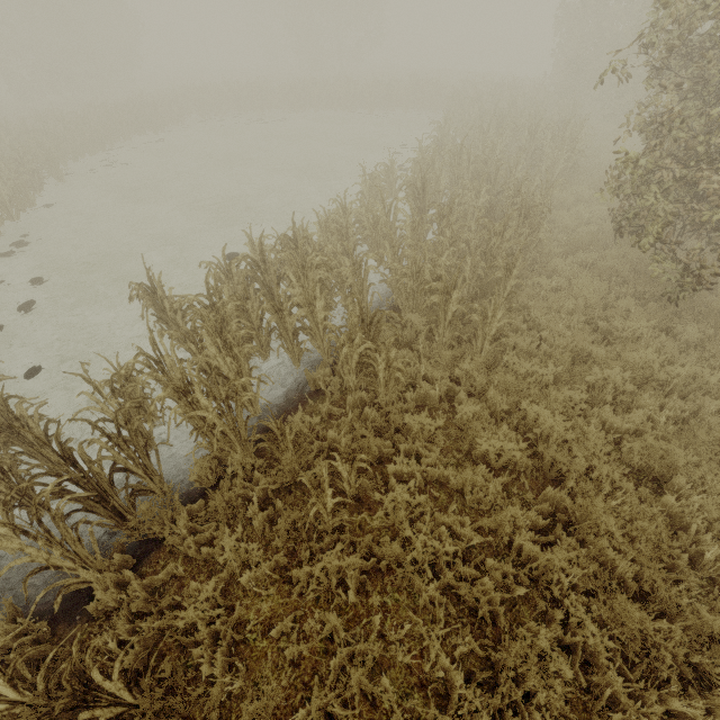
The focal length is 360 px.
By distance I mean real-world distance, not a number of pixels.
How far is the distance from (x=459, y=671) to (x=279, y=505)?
2.52m

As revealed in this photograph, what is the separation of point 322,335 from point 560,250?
261 inches

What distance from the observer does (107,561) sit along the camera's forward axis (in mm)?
4059

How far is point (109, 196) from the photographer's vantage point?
621 inches

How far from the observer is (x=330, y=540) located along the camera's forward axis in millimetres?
4227

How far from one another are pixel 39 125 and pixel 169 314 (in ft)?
76.2

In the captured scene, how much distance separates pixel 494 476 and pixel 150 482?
4.61 metres

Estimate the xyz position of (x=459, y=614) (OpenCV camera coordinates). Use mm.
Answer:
(1057, 2704, 3820)

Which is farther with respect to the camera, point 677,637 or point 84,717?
point 677,637

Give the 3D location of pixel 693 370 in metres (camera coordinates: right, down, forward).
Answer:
(4.94, 0.16, 5.33)

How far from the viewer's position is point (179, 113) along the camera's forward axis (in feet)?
82.1

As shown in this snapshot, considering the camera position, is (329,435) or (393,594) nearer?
(393,594)

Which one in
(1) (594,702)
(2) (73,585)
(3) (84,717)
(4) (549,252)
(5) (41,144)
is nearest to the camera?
(3) (84,717)

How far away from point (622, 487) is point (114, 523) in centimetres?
634

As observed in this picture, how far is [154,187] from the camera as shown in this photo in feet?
54.3

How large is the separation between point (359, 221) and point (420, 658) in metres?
9.91

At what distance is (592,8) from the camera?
19.7 m

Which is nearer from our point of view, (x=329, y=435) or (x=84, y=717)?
(x=84, y=717)

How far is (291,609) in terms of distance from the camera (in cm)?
392

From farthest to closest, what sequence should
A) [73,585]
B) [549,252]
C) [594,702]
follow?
1. [549,252]
2. [73,585]
3. [594,702]

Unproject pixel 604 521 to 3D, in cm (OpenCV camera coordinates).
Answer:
(273, 180, 401)
